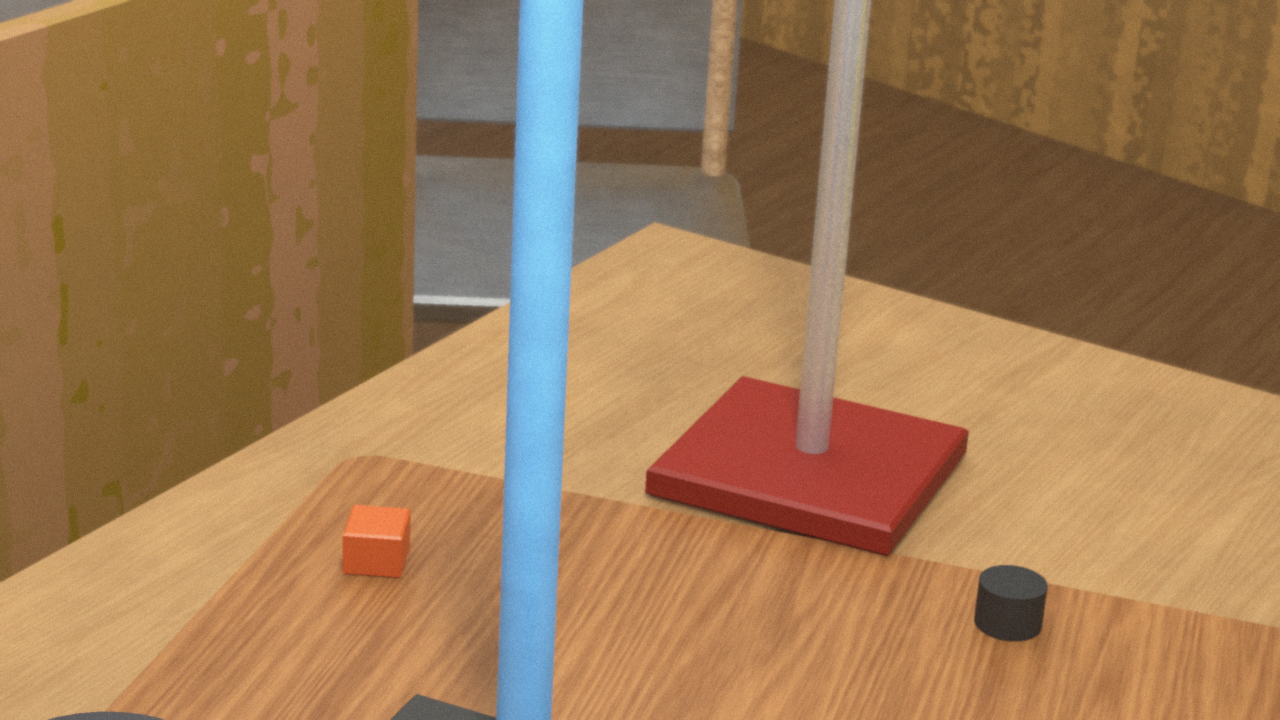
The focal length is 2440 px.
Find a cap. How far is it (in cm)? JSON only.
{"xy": [1010, 603], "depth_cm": 97.7}
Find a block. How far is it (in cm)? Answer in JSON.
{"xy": [376, 541], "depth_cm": 99.6}
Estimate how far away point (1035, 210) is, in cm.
408.0
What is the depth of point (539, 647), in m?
0.826
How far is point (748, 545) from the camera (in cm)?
104.5
